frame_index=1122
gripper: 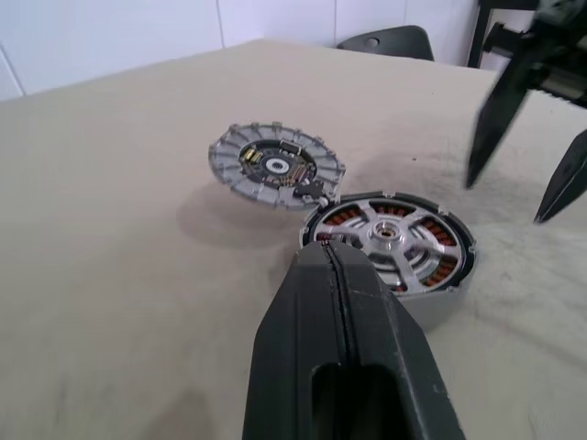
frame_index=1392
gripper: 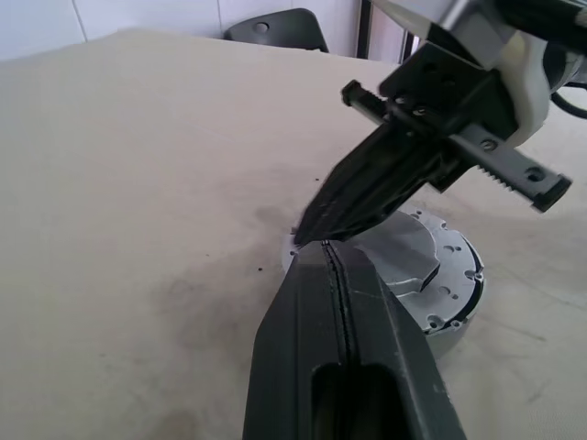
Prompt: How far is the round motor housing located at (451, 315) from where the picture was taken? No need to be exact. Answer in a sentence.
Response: Along the camera's viewing axis, the round motor housing located at (451, 315) is 15 cm out.

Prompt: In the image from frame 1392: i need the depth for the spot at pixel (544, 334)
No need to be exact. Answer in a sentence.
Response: Judging by eye, the spot at pixel (544, 334) is 17 cm from the camera.

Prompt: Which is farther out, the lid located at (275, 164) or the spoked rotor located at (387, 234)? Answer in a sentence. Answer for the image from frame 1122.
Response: Of the lid located at (275, 164) and the spoked rotor located at (387, 234), the one with the larger depth is the lid.

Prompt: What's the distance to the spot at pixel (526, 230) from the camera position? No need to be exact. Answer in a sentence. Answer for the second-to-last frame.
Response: The depth at the spot at pixel (526, 230) is 23 cm.

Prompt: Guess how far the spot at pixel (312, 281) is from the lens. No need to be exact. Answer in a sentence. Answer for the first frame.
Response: Seen from the camera, the spot at pixel (312, 281) lies at a depth of 7 cm.

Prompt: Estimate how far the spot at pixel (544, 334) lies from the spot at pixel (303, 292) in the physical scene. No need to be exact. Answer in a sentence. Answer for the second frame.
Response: The direct distance between the spot at pixel (303, 292) and the spot at pixel (544, 334) works out to 15 cm.

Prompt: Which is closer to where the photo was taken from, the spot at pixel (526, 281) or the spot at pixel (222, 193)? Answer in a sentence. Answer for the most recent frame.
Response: Of the spot at pixel (526, 281) and the spot at pixel (222, 193), the camera is closer to the spot at pixel (526, 281).

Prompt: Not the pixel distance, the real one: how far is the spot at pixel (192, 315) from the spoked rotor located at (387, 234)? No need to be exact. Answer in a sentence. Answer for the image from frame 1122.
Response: Taking depth into account, the spot at pixel (192, 315) and the spoked rotor located at (387, 234) are 11 cm apart.

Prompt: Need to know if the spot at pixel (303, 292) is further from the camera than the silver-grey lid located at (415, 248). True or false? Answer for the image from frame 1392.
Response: false

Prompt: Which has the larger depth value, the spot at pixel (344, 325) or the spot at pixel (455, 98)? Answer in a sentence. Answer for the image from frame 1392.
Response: Seen from the camera, of the spot at pixel (344, 325) and the spot at pixel (455, 98) the further one is the spot at pixel (455, 98).

